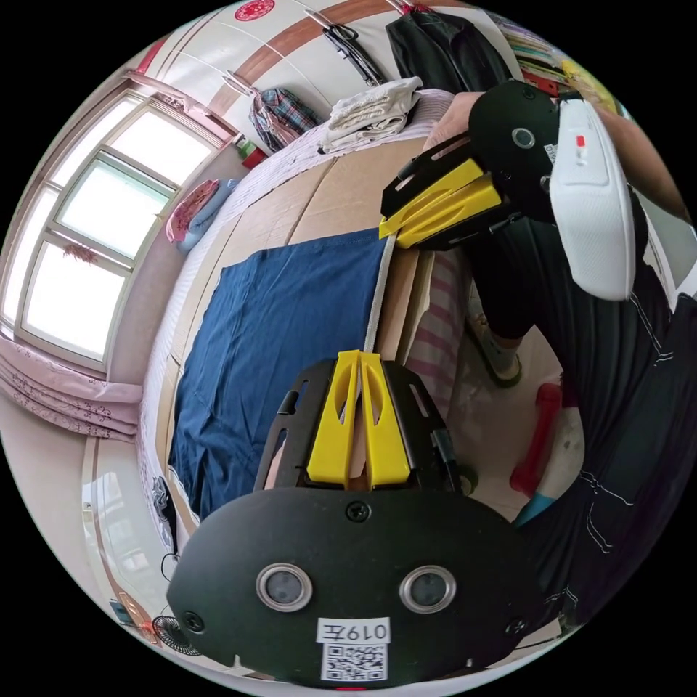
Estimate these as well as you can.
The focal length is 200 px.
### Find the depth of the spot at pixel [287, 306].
Estimated at 55.7 cm.

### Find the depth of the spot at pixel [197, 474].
Estimated at 60.8 cm.

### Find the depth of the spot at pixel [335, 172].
Estimated at 64.3 cm.

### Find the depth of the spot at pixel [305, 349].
Estimated at 48.3 cm.

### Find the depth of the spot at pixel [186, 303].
Estimated at 137.4 cm.

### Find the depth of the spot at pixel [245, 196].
Estimated at 152.2 cm.

